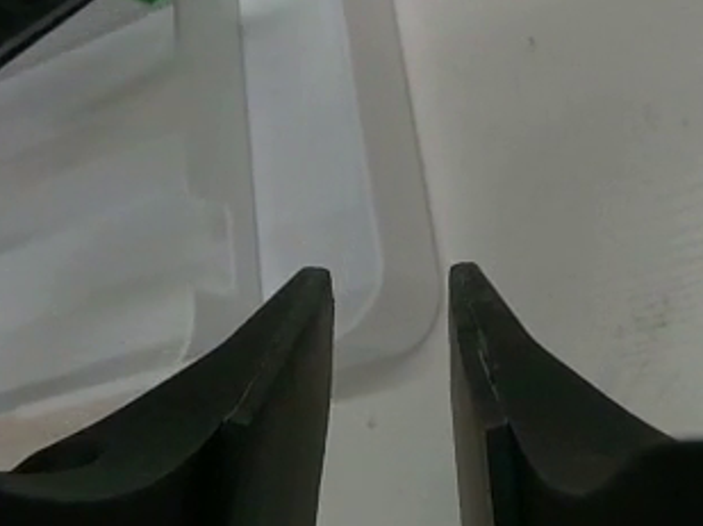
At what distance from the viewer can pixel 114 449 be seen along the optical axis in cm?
8.0

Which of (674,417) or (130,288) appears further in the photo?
(130,288)

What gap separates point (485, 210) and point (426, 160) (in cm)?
2.8

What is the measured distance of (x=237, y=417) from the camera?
3.45 inches

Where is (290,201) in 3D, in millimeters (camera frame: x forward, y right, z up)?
(312, -21, 22)

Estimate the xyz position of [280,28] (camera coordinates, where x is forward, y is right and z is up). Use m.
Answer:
(0.330, -0.026, 0.087)

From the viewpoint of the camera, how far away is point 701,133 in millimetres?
250

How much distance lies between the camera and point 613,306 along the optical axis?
254 mm

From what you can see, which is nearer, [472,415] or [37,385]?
[472,415]

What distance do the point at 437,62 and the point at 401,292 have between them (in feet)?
0.289

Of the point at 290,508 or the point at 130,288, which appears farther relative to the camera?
the point at 130,288

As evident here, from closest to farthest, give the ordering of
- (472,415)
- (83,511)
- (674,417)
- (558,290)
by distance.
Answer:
(83,511), (472,415), (674,417), (558,290)

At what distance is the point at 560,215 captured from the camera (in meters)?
0.266

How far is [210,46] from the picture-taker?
1.040 ft

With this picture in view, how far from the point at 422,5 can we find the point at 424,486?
15.8cm

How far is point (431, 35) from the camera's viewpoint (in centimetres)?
30.1

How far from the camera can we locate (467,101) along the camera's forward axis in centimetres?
28.9

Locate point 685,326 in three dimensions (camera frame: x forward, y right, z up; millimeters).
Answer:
(243, 92, -17)

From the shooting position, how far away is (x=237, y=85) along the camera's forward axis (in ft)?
1.071

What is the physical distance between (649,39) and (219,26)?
0.503 ft

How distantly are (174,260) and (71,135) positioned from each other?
0.082 meters

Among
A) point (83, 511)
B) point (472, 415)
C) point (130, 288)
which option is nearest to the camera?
point (83, 511)

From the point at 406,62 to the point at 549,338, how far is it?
0.349ft
